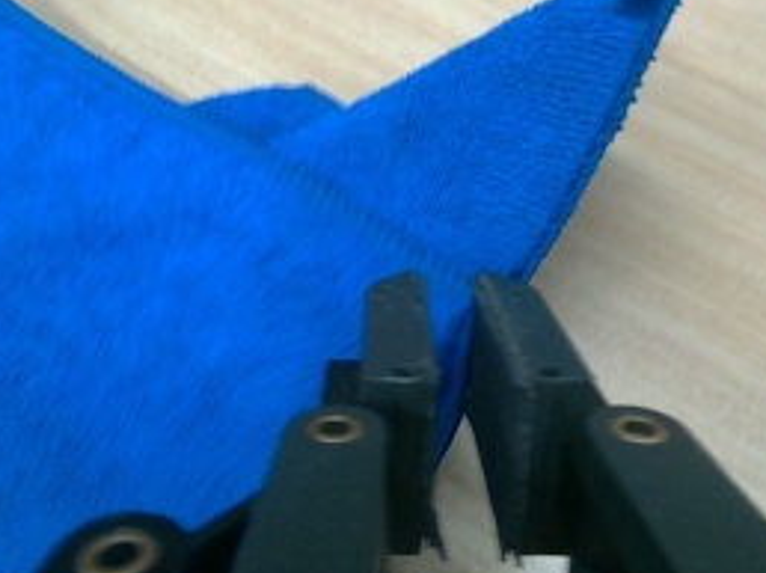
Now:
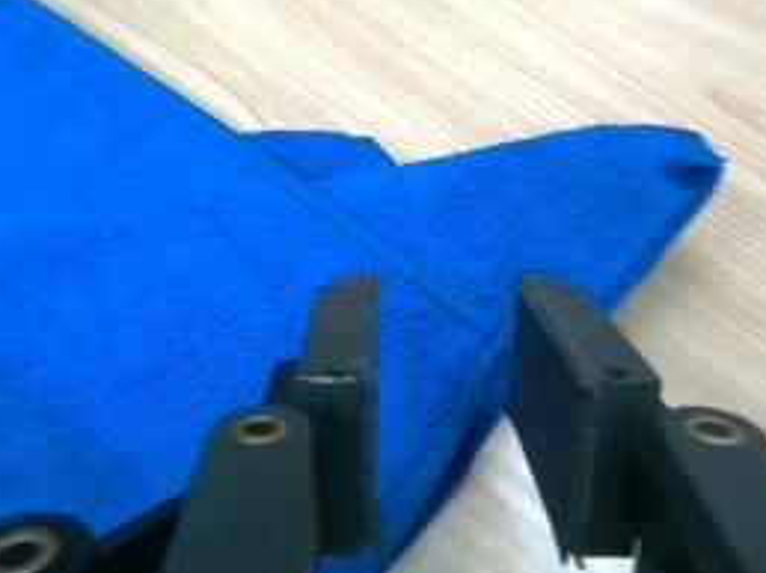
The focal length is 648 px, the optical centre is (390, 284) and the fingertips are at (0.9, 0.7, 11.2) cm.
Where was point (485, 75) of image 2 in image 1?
[393, 47]
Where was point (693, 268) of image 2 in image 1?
[614, 221]
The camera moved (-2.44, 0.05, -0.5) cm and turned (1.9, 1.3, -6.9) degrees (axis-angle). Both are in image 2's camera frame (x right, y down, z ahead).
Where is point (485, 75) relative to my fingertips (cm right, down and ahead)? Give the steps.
Match in image 1: (393, 47)
Lens distortion: small
With the camera's turn undone = (393, 47) rotated by (-1.9, -1.3, 6.9) degrees = (405, 72)
Disparity in x = 405 - 485 = -80 px
Pixels from centre = 405 - 390 = 15 px
Depth = (focal length * move right - pixels from centre * move ahead) / disparity = (648 * (-2.44) - 15 * (-0.5)) / (-80) = (-1581.12 - (-7.5)) / (-80) = -1573.62 / (-80) = 19.7 cm
Right of the camera = (x - centre x) * depth / focal length = (485 - 390) * 19.7 / 648 = 2.9 cm
Down from the camera = (y - centre y) * depth / focal length = (75 - 284) * 19.7 / 648 = -6.4 cm
Offset = (right, down, depth) - fingertips = (2.9, -6.4, 19.7) - (0.9, 0.7, 11.2) = (2.0, -7.1, 8.5) cm
Between the fingers? no
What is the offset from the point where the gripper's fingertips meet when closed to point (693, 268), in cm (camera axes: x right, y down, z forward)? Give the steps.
Match in image 1: (614, 221)
Lens distortion: small
With the camera's turn undone = (614, 221) rotated by (-1.9, -1.3, 6.9) degrees = (602, 269)
Disparity in x = 602 - 693 = -91 px
Pixels from centre = 602 - 390 = 212 px
Depth = (focal length * move right - pixels from centre * move ahead) / disparity = (648 * (-2.44) - 212 * (-0.5)) / (-91) = (-1581.12 - (-106)) / (-91) = -1475.12 / (-91) = 16.2 cm
Right of the camera = (x - centre x) * depth / focal length = (693 - 390) * 16.2 / 648 = 7.6 cm
Down from the camera = (y - centre y) * depth / focal length = (268 - 284) * 16.2 / 648 = -0.4 cm
Offset = (right, down, depth) - fingertips = (7.6, -0.4, 16.2) - (0.9, 0.7, 11.2) = (6.7, -1.1, 5.0) cm
Between the fingers? no
